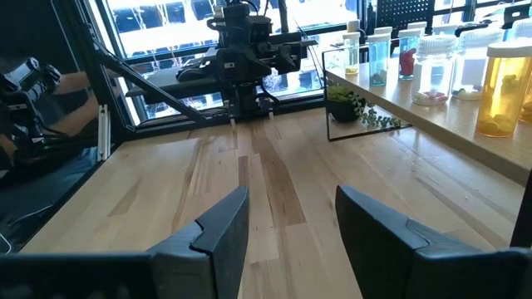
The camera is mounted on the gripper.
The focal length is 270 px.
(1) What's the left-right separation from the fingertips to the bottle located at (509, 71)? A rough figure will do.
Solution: right: 14 centimeters
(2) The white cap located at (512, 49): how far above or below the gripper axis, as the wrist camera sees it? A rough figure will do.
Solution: up: 6 centimeters
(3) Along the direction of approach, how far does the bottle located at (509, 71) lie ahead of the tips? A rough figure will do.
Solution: 8 centimeters
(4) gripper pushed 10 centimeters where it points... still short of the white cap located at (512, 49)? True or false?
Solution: false
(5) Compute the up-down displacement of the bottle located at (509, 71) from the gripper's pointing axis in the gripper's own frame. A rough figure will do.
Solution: up: 4 centimeters
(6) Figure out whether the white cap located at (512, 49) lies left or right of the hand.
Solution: right
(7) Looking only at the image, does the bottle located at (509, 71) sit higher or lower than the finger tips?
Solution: higher
